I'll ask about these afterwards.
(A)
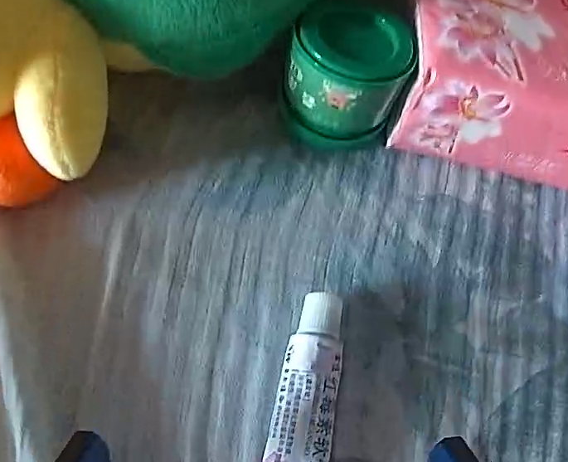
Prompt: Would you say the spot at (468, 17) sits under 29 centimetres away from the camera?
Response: yes

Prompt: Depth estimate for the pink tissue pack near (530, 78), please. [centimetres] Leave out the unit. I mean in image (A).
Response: 14.8

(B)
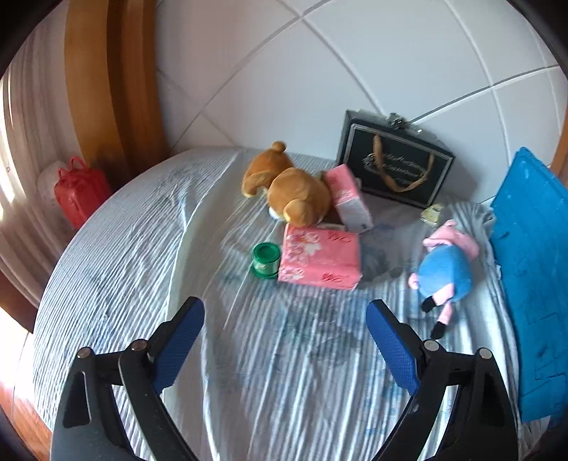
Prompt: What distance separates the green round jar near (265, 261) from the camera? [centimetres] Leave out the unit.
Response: 28.0

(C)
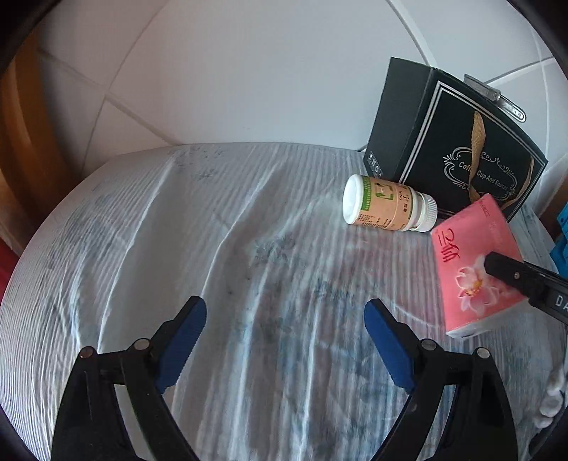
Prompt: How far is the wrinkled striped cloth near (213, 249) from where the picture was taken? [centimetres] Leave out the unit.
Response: 19.1

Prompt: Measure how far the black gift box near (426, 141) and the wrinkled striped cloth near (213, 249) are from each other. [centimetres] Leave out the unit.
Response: 23.0

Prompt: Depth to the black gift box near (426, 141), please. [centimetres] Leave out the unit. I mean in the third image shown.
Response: 16.5

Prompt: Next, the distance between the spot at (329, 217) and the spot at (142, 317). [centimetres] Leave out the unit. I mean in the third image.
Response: 20.0

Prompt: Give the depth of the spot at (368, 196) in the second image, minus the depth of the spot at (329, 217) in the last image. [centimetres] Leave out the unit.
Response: 25.9

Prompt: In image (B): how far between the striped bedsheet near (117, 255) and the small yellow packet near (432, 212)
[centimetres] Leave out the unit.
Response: 66.9

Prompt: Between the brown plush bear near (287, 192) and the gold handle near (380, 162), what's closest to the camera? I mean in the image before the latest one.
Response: brown plush bear

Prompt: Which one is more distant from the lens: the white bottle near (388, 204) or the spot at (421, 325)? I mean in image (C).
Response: white bottle near (388, 204)

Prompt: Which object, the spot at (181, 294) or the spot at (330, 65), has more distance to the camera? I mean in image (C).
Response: spot at (330, 65)

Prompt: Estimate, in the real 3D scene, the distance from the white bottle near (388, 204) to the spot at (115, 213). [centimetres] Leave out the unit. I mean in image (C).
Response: 30.6

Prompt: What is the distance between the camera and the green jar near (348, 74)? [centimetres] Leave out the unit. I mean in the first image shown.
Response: 14.7

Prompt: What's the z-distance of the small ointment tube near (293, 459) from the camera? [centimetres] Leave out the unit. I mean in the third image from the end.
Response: 12.8

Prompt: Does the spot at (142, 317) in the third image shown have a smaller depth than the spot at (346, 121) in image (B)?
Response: yes

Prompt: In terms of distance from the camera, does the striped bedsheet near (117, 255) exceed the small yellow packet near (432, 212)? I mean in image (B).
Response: no

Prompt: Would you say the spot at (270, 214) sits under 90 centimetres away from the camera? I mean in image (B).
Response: yes

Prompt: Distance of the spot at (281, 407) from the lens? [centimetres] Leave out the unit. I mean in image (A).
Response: 13.4

